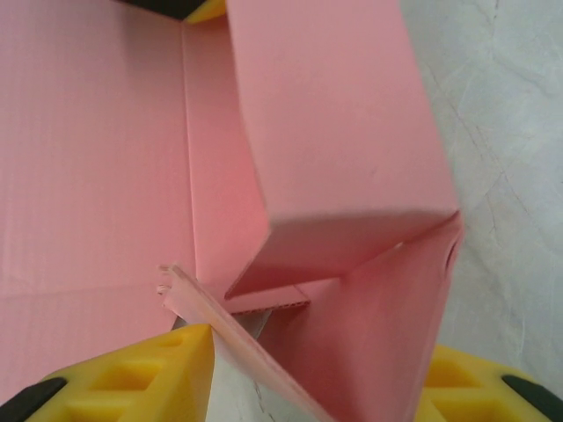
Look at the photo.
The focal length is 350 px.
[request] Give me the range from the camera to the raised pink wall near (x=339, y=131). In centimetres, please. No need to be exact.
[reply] 6
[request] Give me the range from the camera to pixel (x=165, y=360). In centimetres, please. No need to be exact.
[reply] 7
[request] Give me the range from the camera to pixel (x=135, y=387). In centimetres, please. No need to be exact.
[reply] 7
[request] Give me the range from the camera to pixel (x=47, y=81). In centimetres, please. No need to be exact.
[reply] 17
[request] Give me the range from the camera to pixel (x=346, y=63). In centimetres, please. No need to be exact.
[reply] 6
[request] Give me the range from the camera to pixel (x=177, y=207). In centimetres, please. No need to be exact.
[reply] 16
